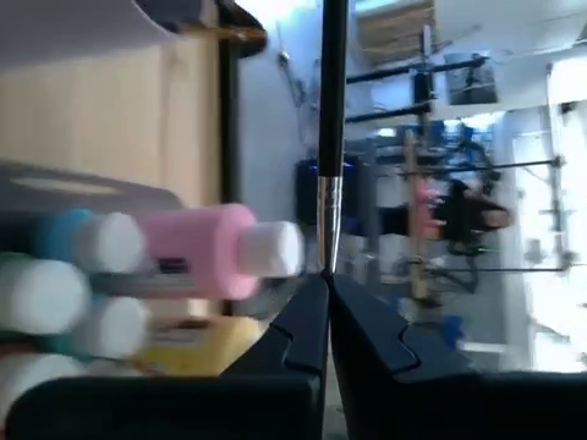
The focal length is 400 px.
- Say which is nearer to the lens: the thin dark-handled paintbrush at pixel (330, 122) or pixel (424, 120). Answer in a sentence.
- Between the thin dark-handled paintbrush at pixel (330, 122) and pixel (424, 120), the one more in the foreground is the thin dark-handled paintbrush at pixel (330, 122).
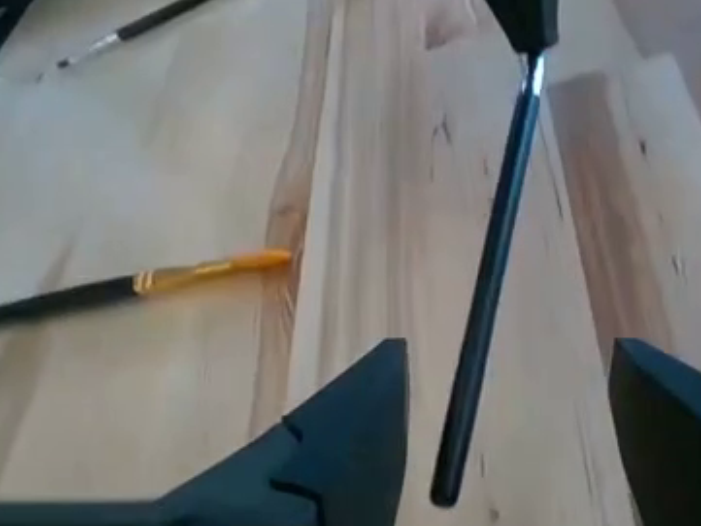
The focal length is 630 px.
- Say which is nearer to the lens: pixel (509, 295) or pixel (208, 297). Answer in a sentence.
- Between pixel (509, 295) and pixel (208, 297), the one more in the foreground is pixel (509, 295).
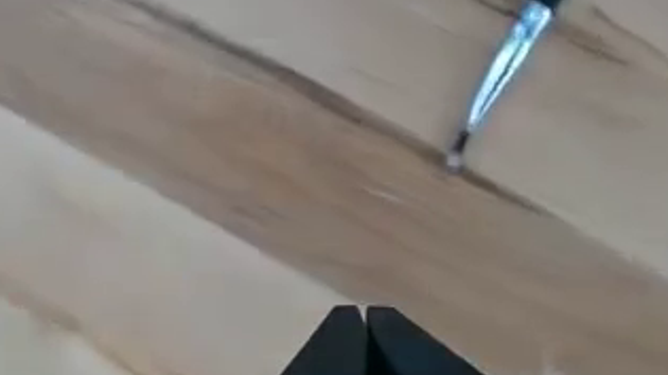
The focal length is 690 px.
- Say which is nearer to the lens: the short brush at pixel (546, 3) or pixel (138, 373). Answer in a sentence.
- Between the short brush at pixel (546, 3) and pixel (138, 373), the one more in the foreground is the short brush at pixel (546, 3).
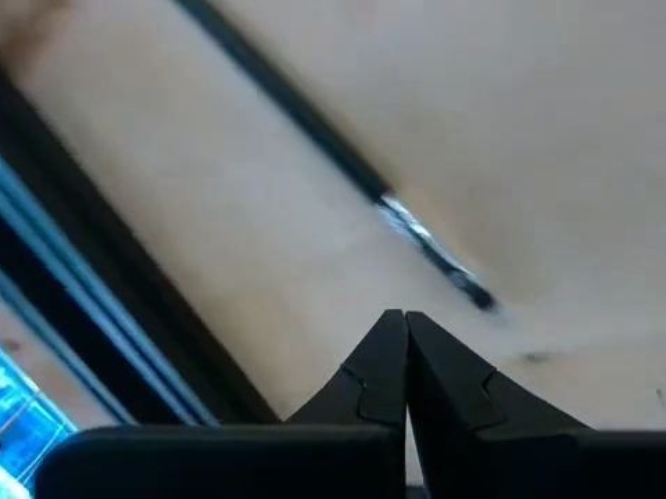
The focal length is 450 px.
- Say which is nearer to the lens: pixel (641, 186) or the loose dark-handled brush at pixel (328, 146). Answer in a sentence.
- Between pixel (641, 186) and the loose dark-handled brush at pixel (328, 146), the one more in the foreground is pixel (641, 186).
